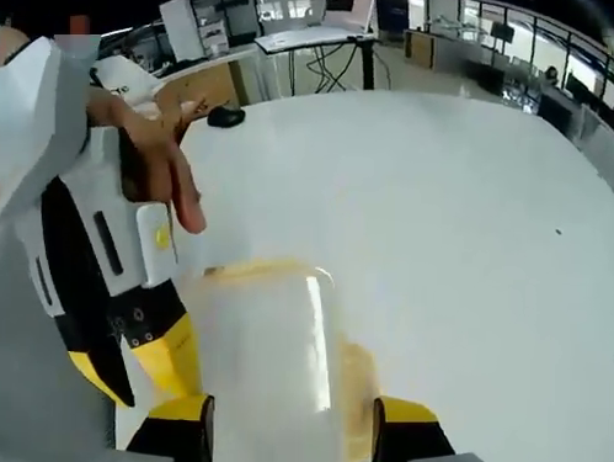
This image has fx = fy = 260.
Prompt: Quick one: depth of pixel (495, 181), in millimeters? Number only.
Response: 323

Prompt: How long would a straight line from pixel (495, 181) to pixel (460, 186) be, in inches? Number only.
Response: 3.2

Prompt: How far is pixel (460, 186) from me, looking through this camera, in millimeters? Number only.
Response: 314

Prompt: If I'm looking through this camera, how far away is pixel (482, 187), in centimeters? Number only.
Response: 31.3

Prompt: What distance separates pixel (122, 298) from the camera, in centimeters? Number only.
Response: 8.1

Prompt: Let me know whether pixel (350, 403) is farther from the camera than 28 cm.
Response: no

